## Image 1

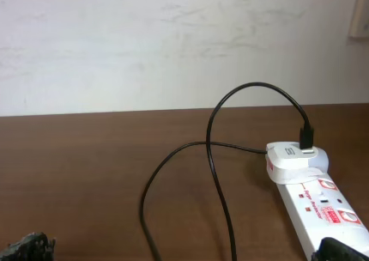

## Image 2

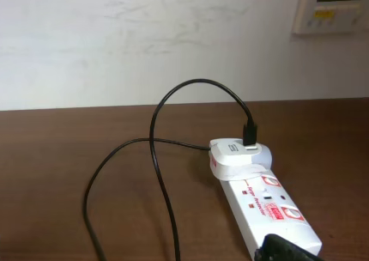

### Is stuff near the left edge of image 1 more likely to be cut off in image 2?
yes

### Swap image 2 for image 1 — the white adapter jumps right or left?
right

